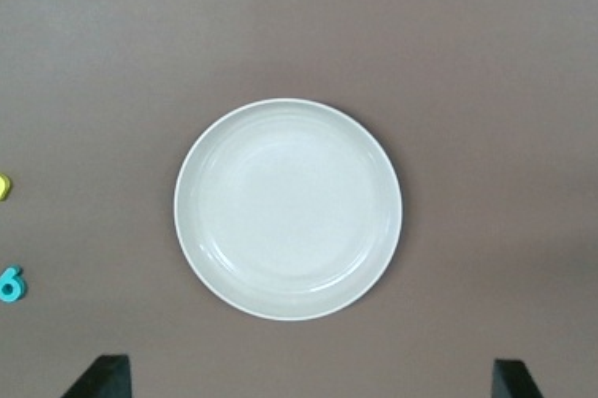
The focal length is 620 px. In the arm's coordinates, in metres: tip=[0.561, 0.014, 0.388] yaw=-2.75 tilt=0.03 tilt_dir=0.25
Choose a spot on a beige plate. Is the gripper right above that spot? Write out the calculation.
Beige plate: at (291, 208)
Where the gripper would land: (356, 168)
Offset right in the picture ≈ -0.060 m
Offset up in the picture ≈ -0.037 m
Picture right, in the arm's axes = (cos(yaw), sin(yaw)) = (cos(-2.75), sin(-2.75)) = (-0.924, -0.382)
Picture up, in the arm's axes = (-sin(yaw), cos(yaw)) = (0.382, -0.924)
Move = offset right × picture right + offset up × picture up = -0.060 × (-0.924, -0.382) + (-0.037) × (0.382, -0.924) = (0.041, 0.057) m
New position = tip + move = (0.561, 0.014) + (0.041, 0.057) = (0.602, 0.071) m
Length of the move = √(0.041² + 0.057²) = 0.070 m
Lined up (within 0.02 m)? 0.070 ≥ 0.02, so no
